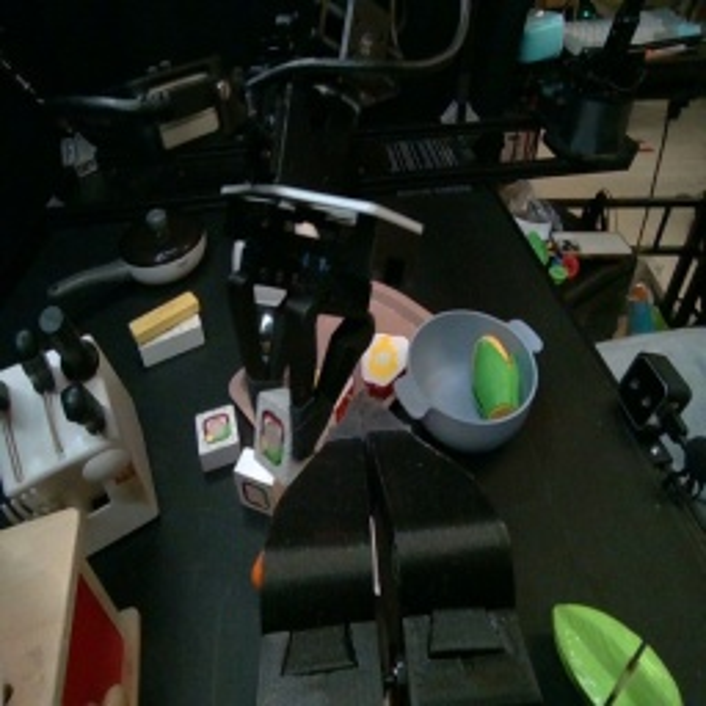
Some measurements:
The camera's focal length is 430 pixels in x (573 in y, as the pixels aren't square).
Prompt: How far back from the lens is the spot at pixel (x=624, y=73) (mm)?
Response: 764 mm

